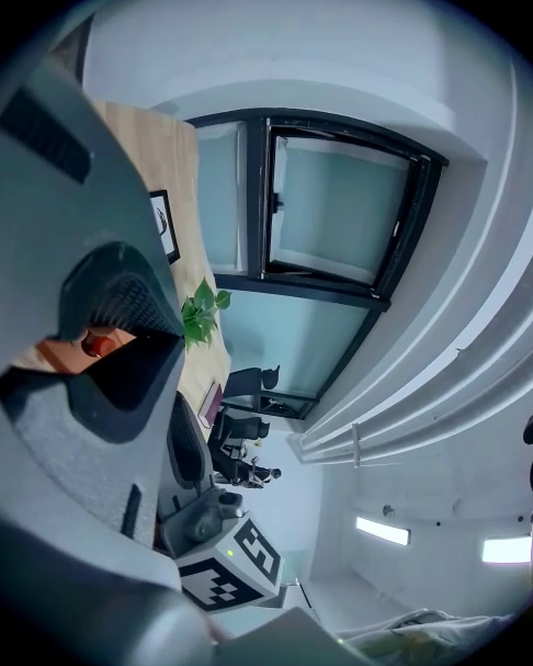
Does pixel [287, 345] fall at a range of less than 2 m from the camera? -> Yes
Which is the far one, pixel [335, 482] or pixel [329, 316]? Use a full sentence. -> Between pixel [335, 482] and pixel [329, 316], the more distant from the lens is pixel [335, 482].
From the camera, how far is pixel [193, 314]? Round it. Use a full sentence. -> Looking through the camera, pixel [193, 314] is about 0.4 m away.
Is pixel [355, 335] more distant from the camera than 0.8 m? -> Yes
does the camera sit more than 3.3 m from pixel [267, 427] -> No
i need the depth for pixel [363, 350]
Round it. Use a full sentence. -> From where the picture was taken, pixel [363, 350] is about 1.3 m away.
